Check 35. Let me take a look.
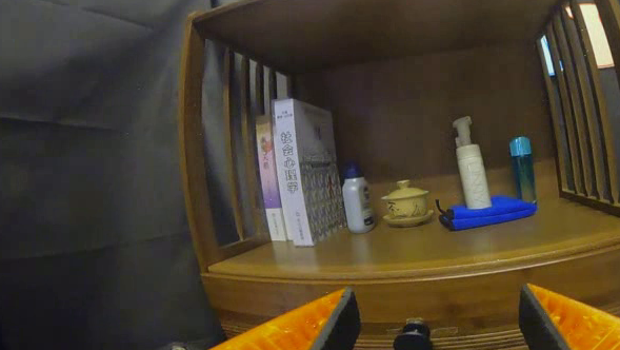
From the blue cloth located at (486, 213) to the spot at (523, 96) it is 31 cm.
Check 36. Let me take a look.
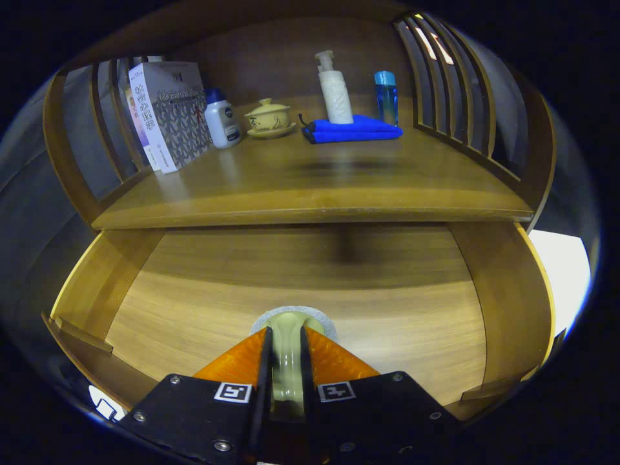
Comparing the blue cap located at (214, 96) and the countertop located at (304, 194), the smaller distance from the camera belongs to the countertop.
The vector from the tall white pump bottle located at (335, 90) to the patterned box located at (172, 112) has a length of 27 cm.
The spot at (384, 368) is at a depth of 14 cm.
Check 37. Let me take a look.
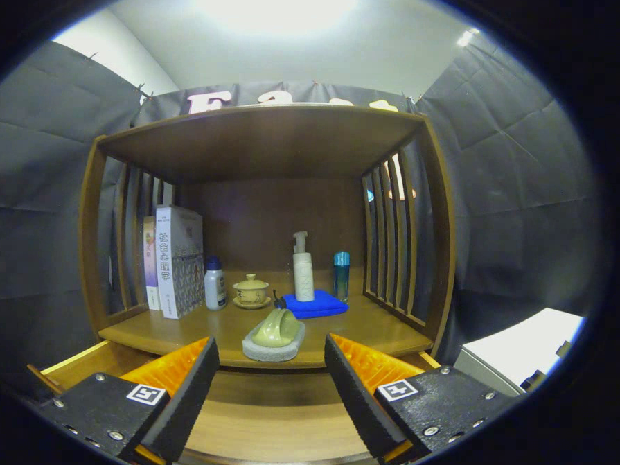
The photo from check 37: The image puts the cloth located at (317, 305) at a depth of 44 cm.
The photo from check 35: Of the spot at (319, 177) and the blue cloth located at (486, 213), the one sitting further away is the spot at (319, 177).
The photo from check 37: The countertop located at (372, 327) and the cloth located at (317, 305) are 13 cm apart.
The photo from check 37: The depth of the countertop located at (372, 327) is 35 cm.
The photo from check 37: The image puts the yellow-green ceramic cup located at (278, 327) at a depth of 26 cm.
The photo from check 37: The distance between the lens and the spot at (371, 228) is 58 cm.
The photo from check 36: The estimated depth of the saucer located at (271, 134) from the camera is 31 cm.
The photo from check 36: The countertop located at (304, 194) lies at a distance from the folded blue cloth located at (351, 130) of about 18 cm.
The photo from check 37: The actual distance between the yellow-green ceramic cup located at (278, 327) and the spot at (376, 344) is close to 15 cm.
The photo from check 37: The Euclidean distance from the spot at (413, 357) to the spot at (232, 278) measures 49 cm.
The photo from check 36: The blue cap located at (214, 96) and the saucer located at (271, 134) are 13 cm apart.
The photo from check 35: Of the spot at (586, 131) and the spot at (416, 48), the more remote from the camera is the spot at (416, 48).
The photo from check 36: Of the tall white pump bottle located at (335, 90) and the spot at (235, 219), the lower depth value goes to the spot at (235, 219).
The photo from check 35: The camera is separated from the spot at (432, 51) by 61 cm.
